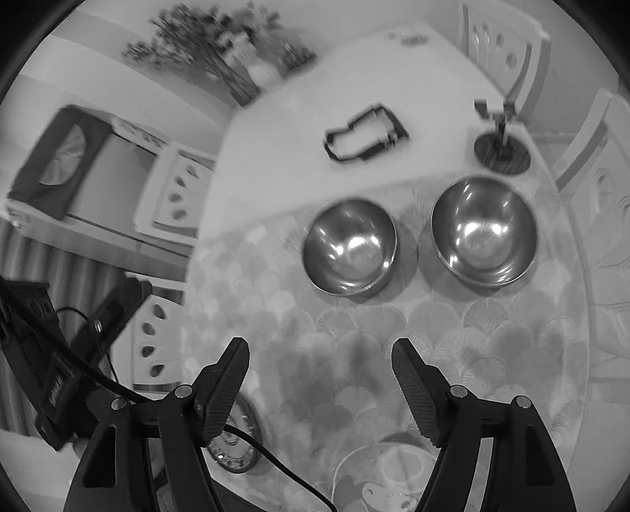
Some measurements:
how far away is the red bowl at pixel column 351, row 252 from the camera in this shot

32.2 centimetres

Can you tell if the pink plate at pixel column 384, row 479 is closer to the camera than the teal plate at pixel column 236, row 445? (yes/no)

yes

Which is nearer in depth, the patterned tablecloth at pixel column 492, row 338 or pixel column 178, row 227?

the patterned tablecloth at pixel column 492, row 338

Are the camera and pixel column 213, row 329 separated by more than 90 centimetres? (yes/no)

no

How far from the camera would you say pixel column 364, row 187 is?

35.4 centimetres

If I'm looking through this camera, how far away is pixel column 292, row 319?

35.8 centimetres

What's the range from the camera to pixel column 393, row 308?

28.2 centimetres

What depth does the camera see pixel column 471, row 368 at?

21.5 centimetres

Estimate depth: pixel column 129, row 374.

48.7 centimetres

